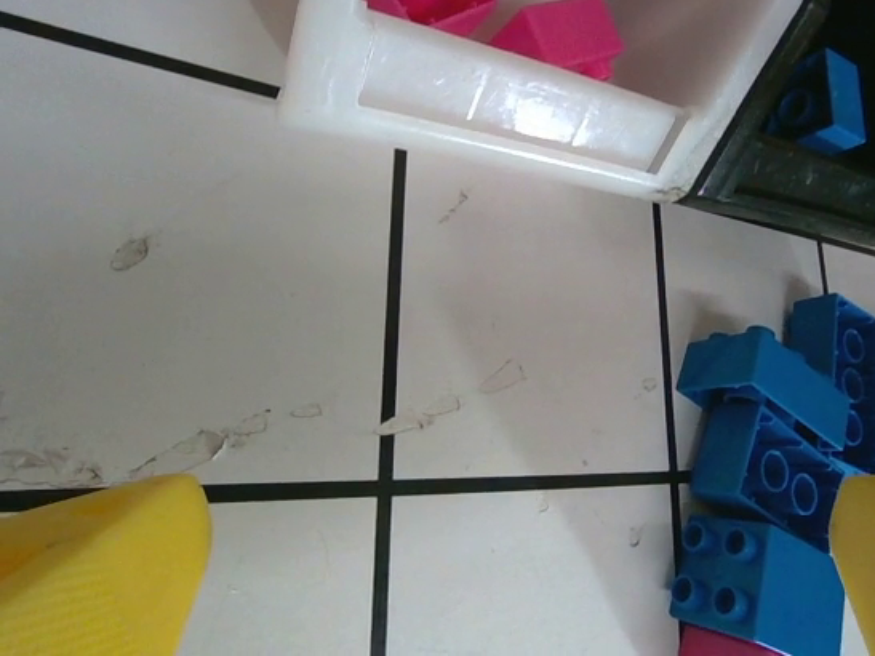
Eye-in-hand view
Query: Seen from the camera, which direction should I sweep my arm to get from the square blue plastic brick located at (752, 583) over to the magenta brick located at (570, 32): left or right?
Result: Left.
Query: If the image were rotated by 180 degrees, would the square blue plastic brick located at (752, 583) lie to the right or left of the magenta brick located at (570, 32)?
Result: Left.
